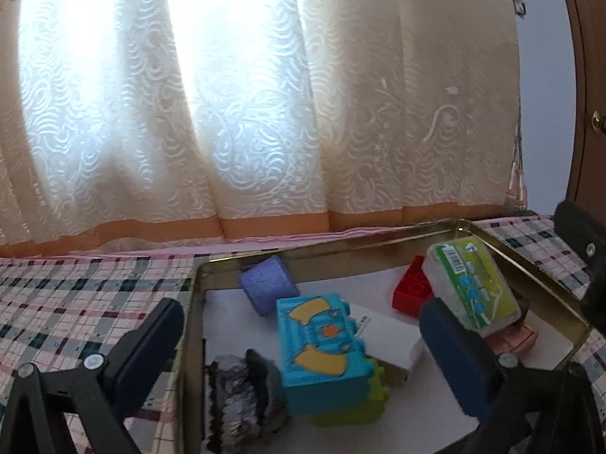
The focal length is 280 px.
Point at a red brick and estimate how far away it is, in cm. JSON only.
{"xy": [411, 290], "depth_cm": 22.3}
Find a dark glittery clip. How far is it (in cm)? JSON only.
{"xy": [244, 404], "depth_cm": 12.8}
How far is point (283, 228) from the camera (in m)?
0.37
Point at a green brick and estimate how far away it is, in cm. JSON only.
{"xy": [357, 411], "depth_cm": 13.0}
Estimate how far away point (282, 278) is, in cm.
21.7
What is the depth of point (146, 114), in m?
0.28
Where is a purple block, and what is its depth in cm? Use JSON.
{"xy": [269, 283], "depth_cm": 21.6}
